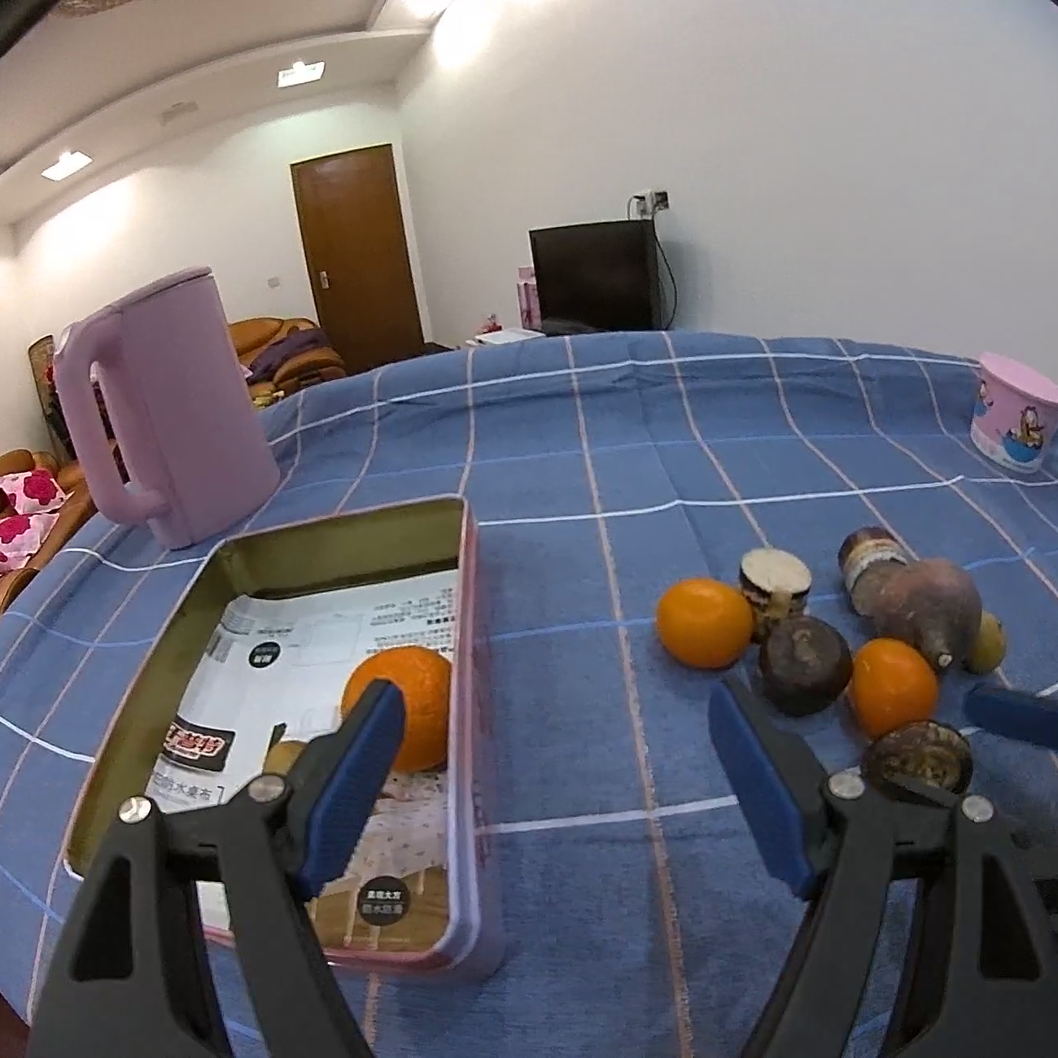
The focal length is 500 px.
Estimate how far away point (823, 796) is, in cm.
6.8
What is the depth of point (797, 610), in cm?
18.7
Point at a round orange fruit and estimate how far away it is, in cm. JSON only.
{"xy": [701, 618], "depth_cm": 18.2}
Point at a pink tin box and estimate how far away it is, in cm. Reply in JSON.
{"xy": [381, 578], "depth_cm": 25.9}
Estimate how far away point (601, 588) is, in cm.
23.9
